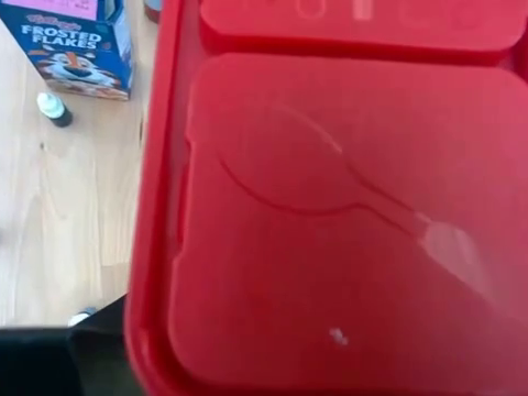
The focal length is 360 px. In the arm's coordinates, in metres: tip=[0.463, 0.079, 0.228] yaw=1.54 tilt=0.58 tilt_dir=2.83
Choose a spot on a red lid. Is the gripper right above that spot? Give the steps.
Red lid: pixel (355, 265)
Spot straight below the gripper: (218, 264)
Error right in the picture ≈ -0.006 m (measured parallel to the ground, though from here the point appears right of the landing spot)
Error up in the picture ≈ -0.003 m
Picture right, in the arm's axes = (cos(yaw), sin(yaw)) = (cos(1.54), sin(1.54)) = (0.031, 1.000)
Picture up, in the arm's axes = (-sin(yaw), cos(yaw)) = (-1.000, 0.031)
Move = error right · picture right + error up · picture up = -0.006 · (0.031, 1.000) + (-0.003) · (-1.000, 0.031) = (0.003, -0.006) m
New position = tip + move = (0.463, 0.079) + (0.003, -0.006) = (0.466, 0.073) m
Length of the move = √(0.003² + (-0.006)²) = 0.007 m
Lined up (within 0.02 m)? 0.007 < 0.02, so yes
